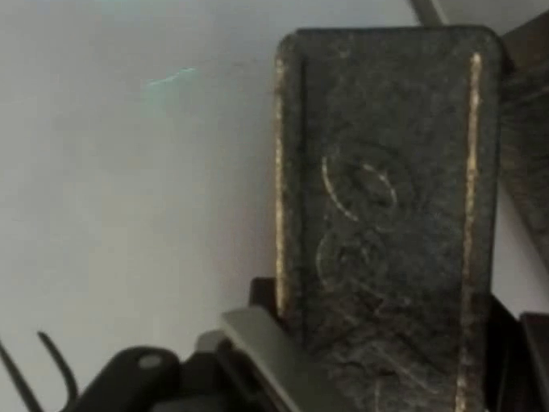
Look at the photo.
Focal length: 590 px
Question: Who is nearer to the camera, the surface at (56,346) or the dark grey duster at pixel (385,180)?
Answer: Should be the dark grey duster at pixel (385,180).

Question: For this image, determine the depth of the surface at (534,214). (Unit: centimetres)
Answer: Its depth is about 19.5 cm.

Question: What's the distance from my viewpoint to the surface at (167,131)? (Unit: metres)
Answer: It's roughly 0.172 m from the lens.

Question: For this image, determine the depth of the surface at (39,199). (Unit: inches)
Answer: Estimated at 6.4 in.

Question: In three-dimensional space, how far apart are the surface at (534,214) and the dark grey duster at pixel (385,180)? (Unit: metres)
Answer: approx 0.089 m

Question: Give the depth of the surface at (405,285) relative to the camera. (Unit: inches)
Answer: 5.3 in or so.

